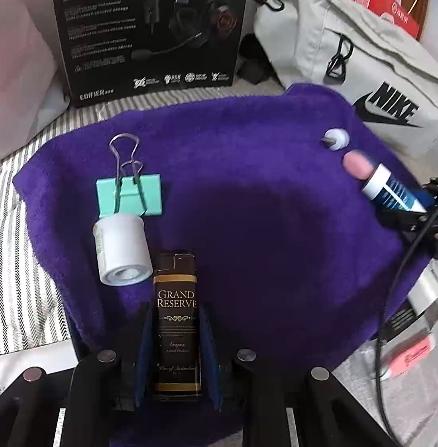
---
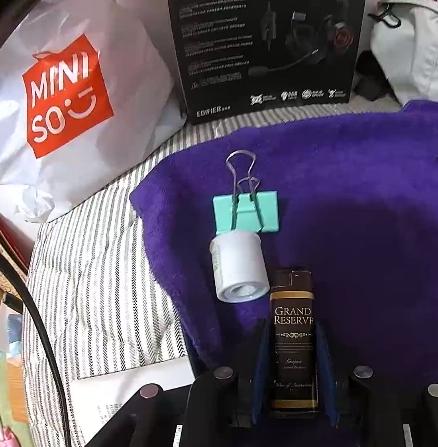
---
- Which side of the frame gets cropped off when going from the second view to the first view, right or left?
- Left
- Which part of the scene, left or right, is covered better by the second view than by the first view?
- Left
